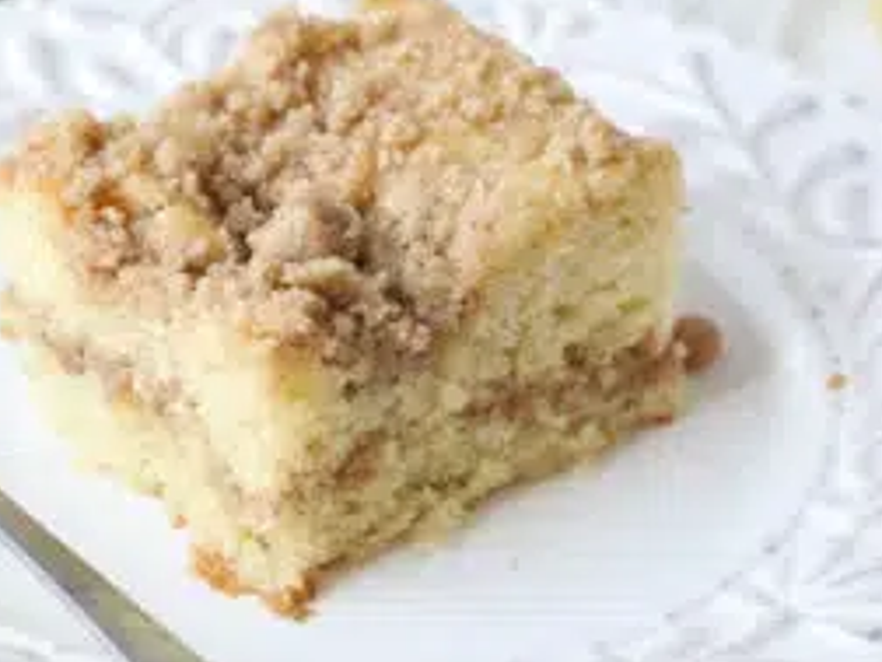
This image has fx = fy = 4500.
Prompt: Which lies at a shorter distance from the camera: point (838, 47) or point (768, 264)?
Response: The nearer one is point (768, 264).

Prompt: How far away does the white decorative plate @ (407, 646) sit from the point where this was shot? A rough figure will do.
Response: Roughly 617 millimetres from the viewpoint.

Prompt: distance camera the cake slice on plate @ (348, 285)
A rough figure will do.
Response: I'd estimate 628 millimetres.

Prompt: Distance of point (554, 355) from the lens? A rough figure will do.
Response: That's 644 millimetres.

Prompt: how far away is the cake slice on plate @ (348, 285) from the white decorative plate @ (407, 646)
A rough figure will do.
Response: Estimated: 51 millimetres.

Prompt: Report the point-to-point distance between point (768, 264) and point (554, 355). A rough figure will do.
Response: approx 53 millimetres

